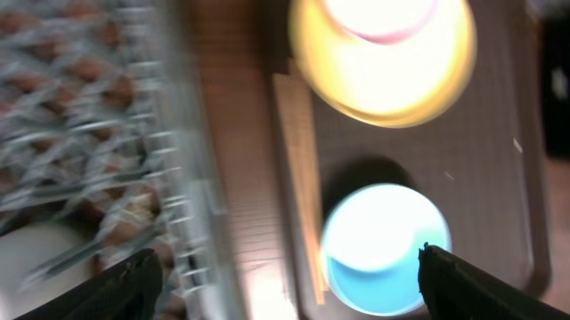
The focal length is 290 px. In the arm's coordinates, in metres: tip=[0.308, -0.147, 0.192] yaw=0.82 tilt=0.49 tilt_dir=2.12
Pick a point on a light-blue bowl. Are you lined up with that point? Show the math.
Light-blue bowl: at (370, 276)
Going straight down, the gripper lands at: (258, 197)
Error right in the picture ~ 0.118 m
Error up in the picture ~ -0.083 m
Picture right, in the arm's axes = (cos(yaw), sin(yaw)) = (cos(0.82), sin(0.82)) = (0.682, 0.731)
Picture up, in the arm's axes = (-sin(yaw), cos(yaw)) = (-0.731, 0.682)
Move = error right * picture right + error up * picture up = 0.118 * (0.682, 0.731) + (-0.083) * (-0.731, 0.682) = (0.141, 0.030) m
Target = tip + move = (0.308, -0.147) + (0.141, 0.030) = (0.449, -0.117) m
Length of the move = sqrt(0.141**2 + 0.030**2) = 0.144 m
Lined up (within 0.02 m)? 0.144 >= 0.02, so no
